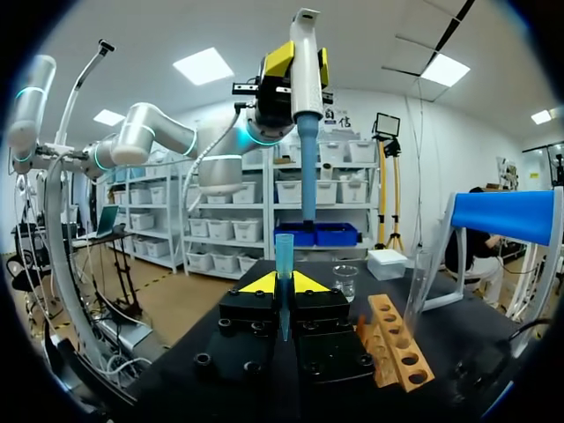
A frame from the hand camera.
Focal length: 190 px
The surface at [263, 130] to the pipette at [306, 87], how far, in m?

0.207

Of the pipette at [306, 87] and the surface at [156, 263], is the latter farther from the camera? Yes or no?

Yes.

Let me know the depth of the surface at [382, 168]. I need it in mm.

1610

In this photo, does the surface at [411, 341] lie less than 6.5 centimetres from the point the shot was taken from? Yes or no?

No.

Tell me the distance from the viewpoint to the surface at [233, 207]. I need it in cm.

200.9

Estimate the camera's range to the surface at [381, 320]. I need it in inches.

7.9

